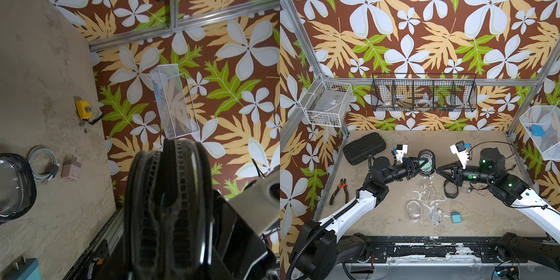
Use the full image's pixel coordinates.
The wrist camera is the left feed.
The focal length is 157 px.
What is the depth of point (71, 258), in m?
0.400
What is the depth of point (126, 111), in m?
0.752
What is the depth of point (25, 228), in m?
0.300
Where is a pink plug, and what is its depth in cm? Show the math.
Location: (71, 167)
Edges: (70, 179), (73, 158)
Size in pixels = √((73 − 70)² + (179 − 158)²) = 21 px
Actual size ≈ 5.3 cm
Distance = focal length × actual size / size in pixels = 157 × 5.3 / 21 = 39.6 cm
